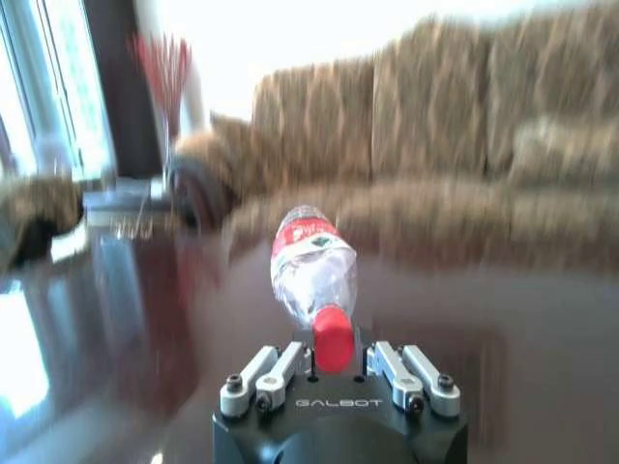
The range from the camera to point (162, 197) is 163 centimetres.
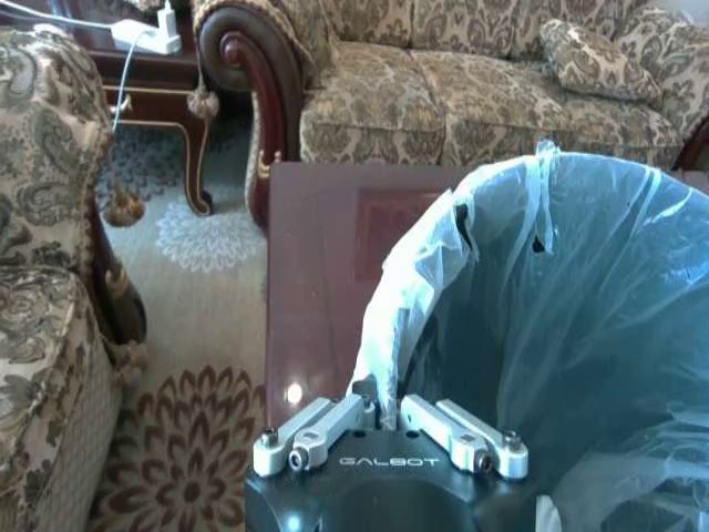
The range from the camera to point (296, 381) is 53 centimetres.
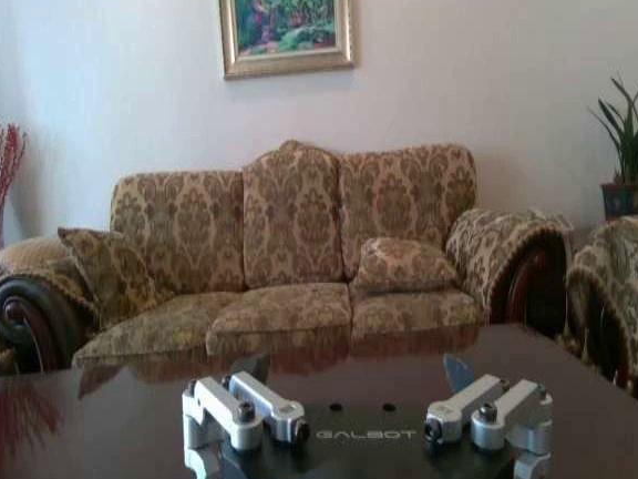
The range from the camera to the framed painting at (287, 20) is 218 centimetres.
